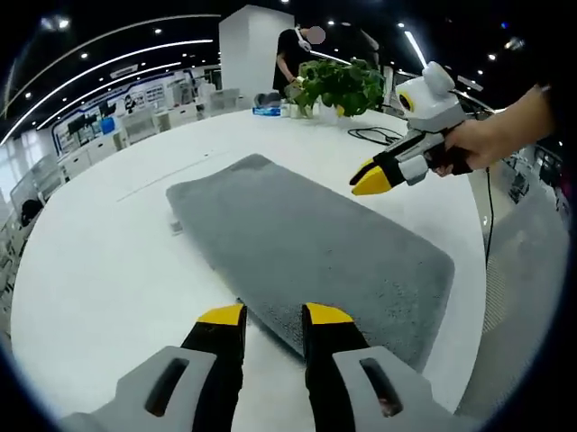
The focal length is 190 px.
Taking the surface at (163, 304) as the reference, the surface at (173, 75) is farther away by three hundred sixty-four centimetres.
Between the surface at (390, 187) and the surface at (161, 210), the one more in the foreground is the surface at (390, 187).
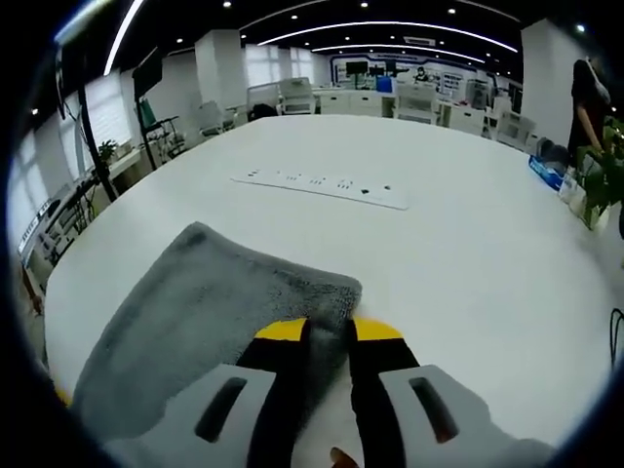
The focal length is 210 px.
Between the surface at (191, 139) and the surface at (225, 243), the one more in the foreground is the surface at (225, 243).
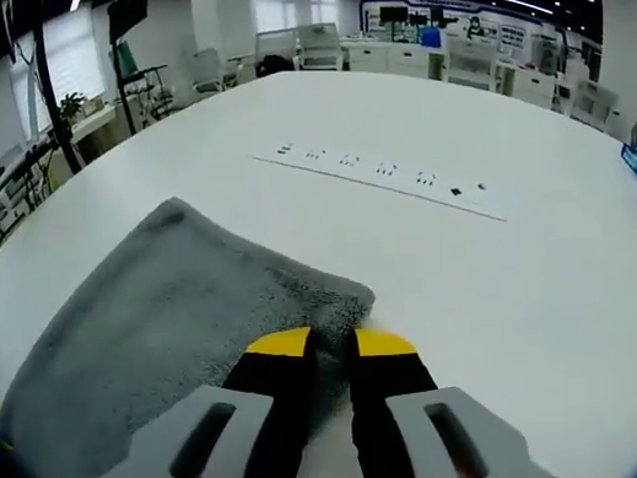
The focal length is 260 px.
Between the surface at (241, 66) and the surface at (514, 154), the one more in the foreground is the surface at (514, 154).
